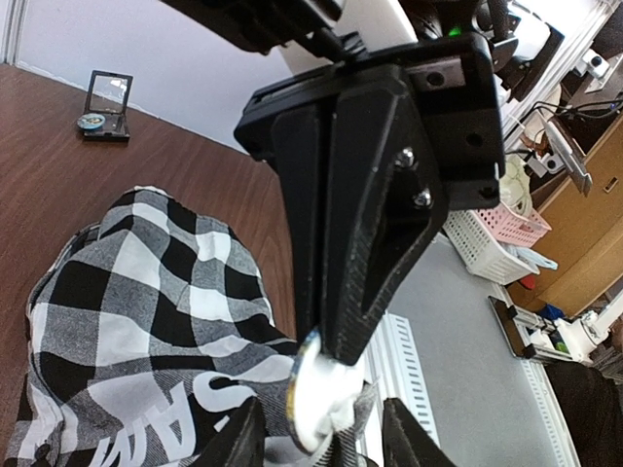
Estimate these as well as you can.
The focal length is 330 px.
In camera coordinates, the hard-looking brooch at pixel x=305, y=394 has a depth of 0.076 m.
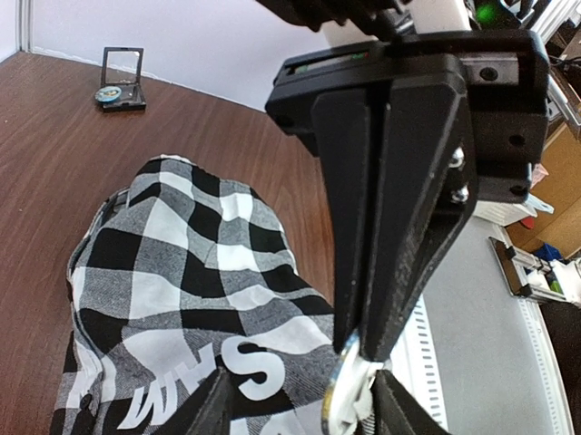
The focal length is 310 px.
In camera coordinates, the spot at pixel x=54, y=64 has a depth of 0.395 m.
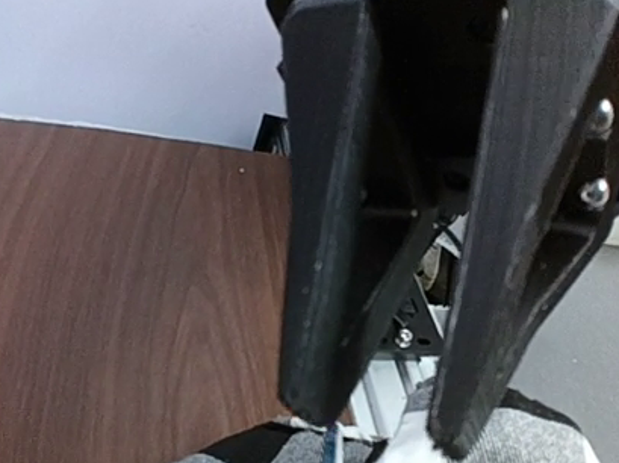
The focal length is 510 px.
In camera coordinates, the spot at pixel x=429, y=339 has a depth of 0.345 m.
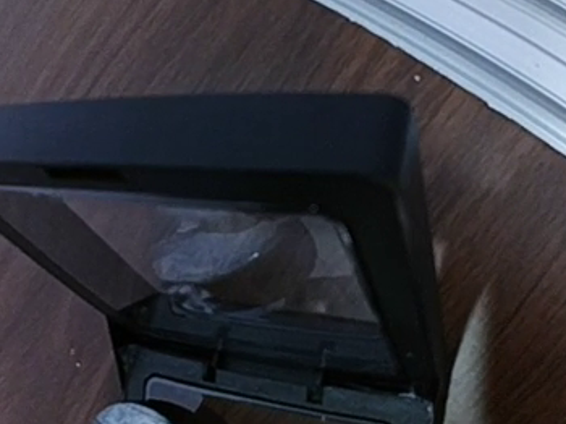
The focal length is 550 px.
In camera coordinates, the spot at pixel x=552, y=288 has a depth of 0.095 m.
